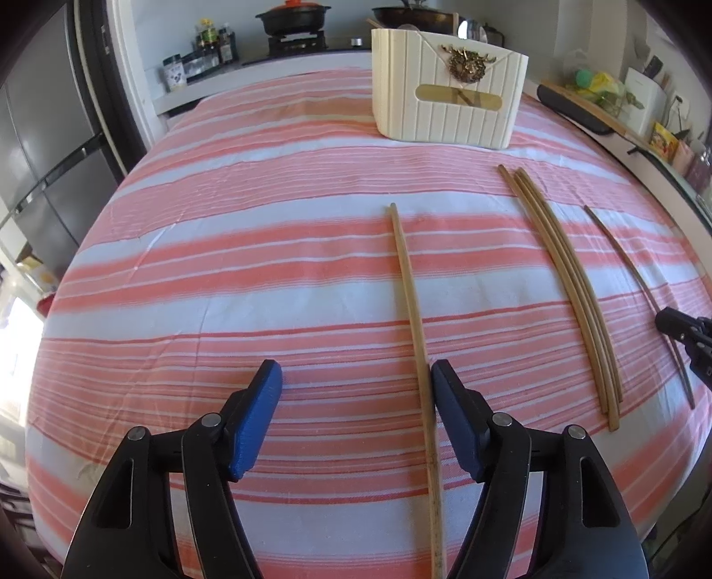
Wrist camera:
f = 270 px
Say the depth of pixel column 277, row 287.
A) 23.4 cm
B) 14.9 cm
C) 36.8 cm
B)
How far does the camera sit from pixel column 509, row 344?
A) 12.4 cm
B) 5.4 cm
C) 8.2 cm
A)
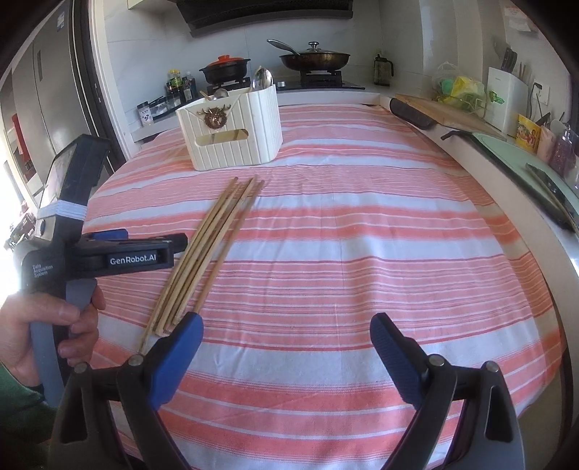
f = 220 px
Say the depth of pixel column 216, row 232.
A) 41.8 cm
B) 13.6 cm
C) 23.9 cm
C)
How far does the camera sit from pixel column 199, row 167?
A) 36.2 cm
B) 74.3 cm
A)
